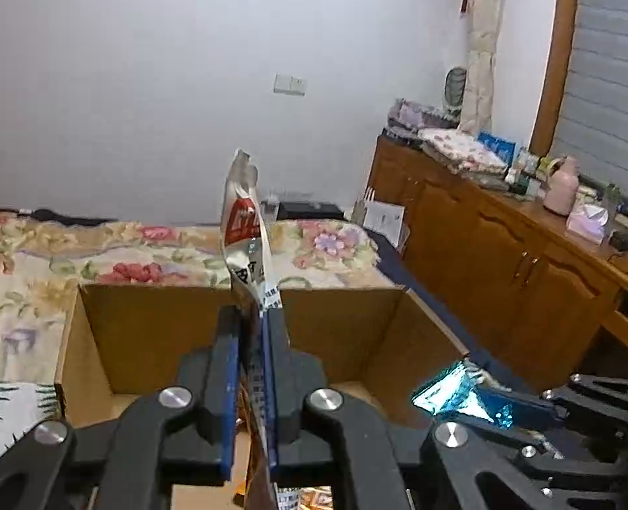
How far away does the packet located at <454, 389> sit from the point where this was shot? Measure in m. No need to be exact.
0.2 m
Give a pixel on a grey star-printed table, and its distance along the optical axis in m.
not in view
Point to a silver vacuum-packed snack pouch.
<250, 251>
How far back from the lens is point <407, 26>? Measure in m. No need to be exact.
2.0 m
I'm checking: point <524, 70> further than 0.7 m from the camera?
yes
